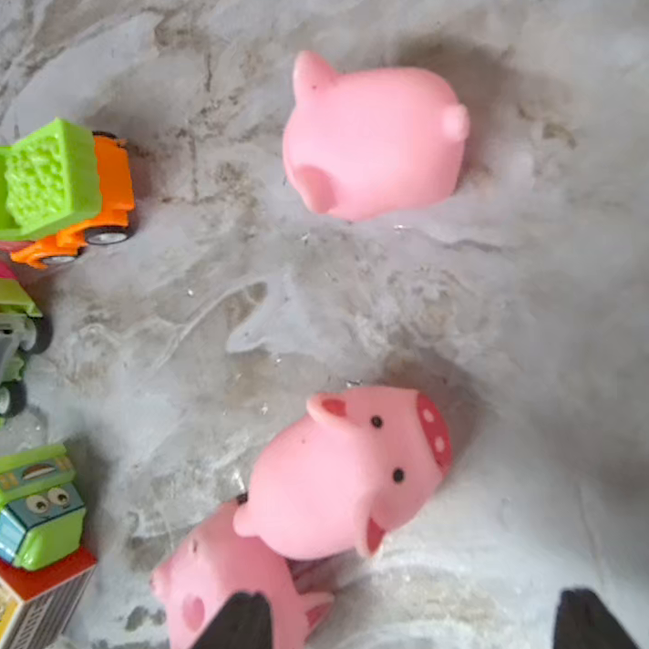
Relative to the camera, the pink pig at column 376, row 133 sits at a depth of 12.9cm.
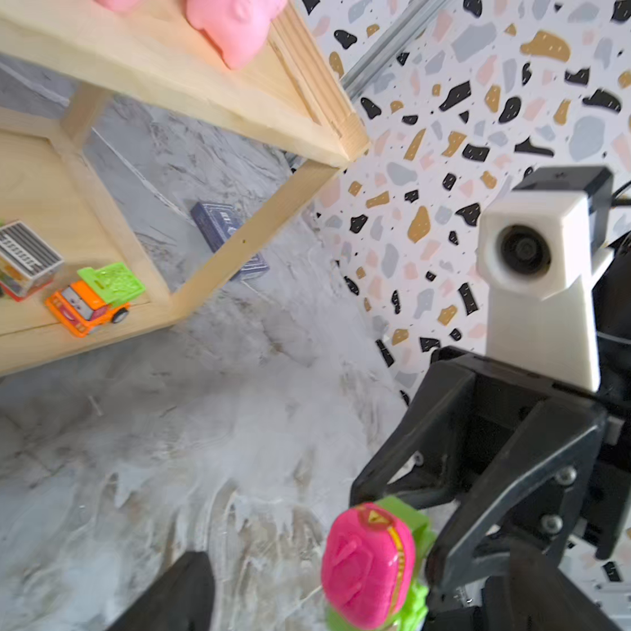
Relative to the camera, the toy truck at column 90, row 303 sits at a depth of 24.0cm.
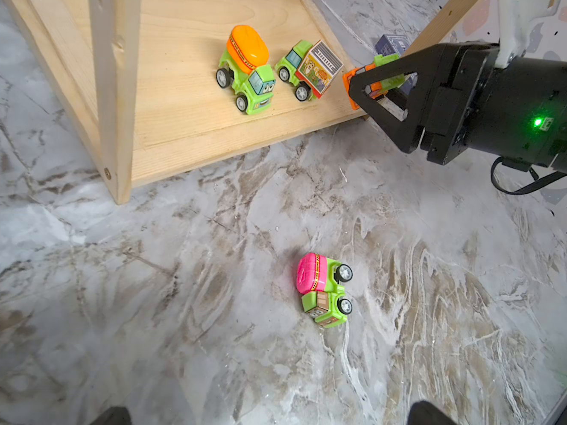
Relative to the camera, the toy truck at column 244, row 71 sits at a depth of 21.4cm.
